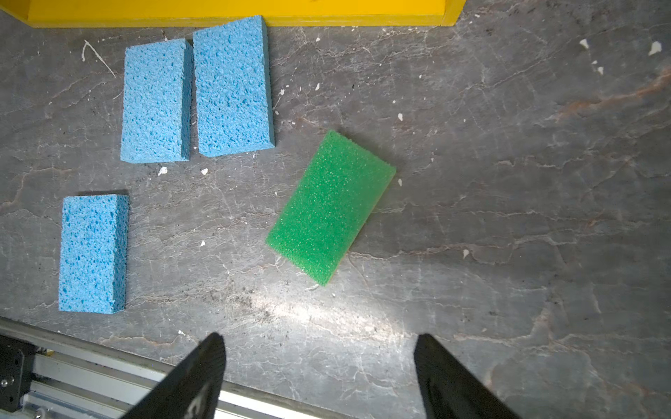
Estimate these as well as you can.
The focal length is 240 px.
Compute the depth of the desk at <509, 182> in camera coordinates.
19.8 cm
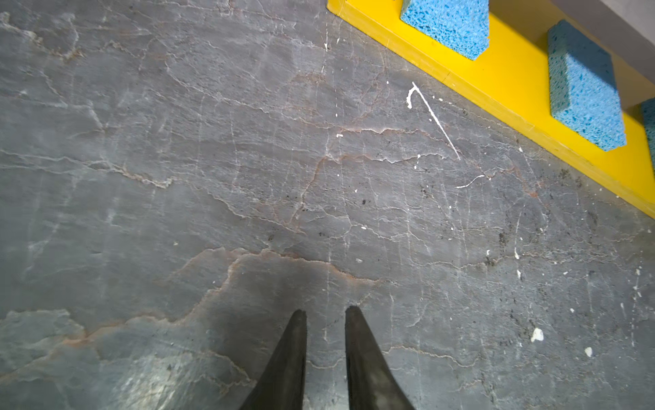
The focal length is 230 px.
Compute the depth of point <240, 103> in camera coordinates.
14.0 cm
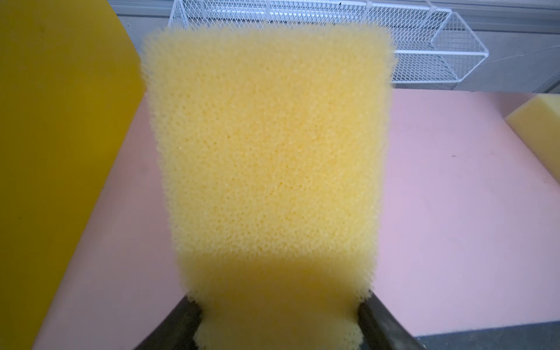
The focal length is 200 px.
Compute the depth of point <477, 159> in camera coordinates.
17.6 cm
